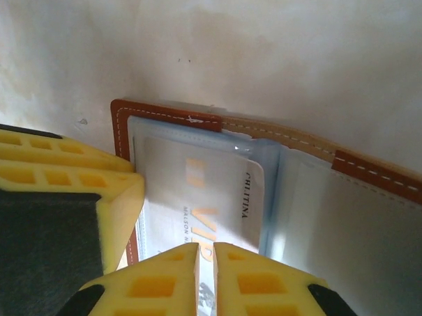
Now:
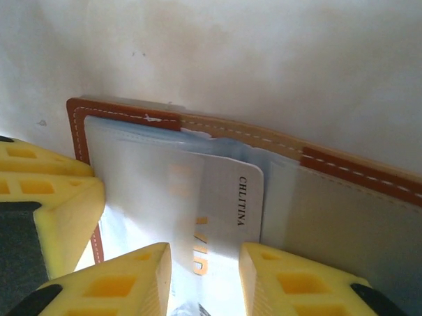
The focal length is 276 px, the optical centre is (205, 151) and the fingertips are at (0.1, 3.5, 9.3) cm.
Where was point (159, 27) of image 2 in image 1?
[206, 36]
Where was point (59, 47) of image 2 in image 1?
[106, 52]
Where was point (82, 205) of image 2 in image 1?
[130, 198]
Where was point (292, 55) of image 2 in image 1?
[333, 65]
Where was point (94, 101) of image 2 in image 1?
[138, 103]
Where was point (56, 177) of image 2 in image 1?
[104, 171]
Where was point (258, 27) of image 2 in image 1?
[301, 39]
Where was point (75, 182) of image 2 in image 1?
[122, 176]
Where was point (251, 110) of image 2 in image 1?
[291, 114]
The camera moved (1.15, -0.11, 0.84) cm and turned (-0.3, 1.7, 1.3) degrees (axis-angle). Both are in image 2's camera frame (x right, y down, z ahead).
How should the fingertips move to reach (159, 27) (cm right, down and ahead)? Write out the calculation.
Match in image 1: (206, 36)
Lens distortion: small
With the camera's turn undone = (206, 36) rotated by (0.3, -1.7, -1.3) degrees = (195, 34)
Parallax in x = 195 − 159 = 36 px
Pixels from centre = 195 − 205 = -10 px
Depth = (focal length × move right − pixels from centre × move ahead) / parallax = (276 × 1.15 − (-10) × 0.84) / 36 = (317.4 − (-8.4)) / 36 = 325.8 / 36 = 9.1 cm
Right of the camera = (x − centre x) × depth / focal length = (159 − 205) × 9.1 / 276 = -1.5 cm
Down from the camera = (y − centre y) × depth / focal length = (27 − 151) × 9.1 / 276 = -4.1 cm
From the fingertips = (right, down, depth) − fingertips = (-1.5, -4.1, 9.1) − (0.1, 3.5, 9.3) = (-1.6, -7.6, -0.2) cm
Between the fingers? no
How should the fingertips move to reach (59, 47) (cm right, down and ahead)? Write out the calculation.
Match in image 1: (106, 52)
Lens distortion: small
With the camera's turn undone = (106, 52) rotated by (0.3, -1.7, -1.3) degrees = (94, 52)
Parallax in x = 94 − 59 = 35 px
Pixels from centre = 94 − 205 = -111 px
Depth = (focal length × move right − pixels from centre × move ahead) / parallax = (276 × 1.15 − (-111) × 0.84) / 35 = (317.4 − (-93.24)) / 35 = 410.64 / 35 = 11.7 cm
Right of the camera = (x − centre x) × depth / focal length = (59 − 205) × 11.7 / 276 = -6.2 cm
Down from the camera = (y − centre y) × depth / focal length = (47 − 151) × 11.7 / 276 = -4.4 cm
From the fingertips = (right, down, depth) − fingertips = (-6.2, -4.4, 11.7) − (0.1, 3.5, 9.3) = (-6.3, -7.9, 2.4) cm
Between the fingers? no
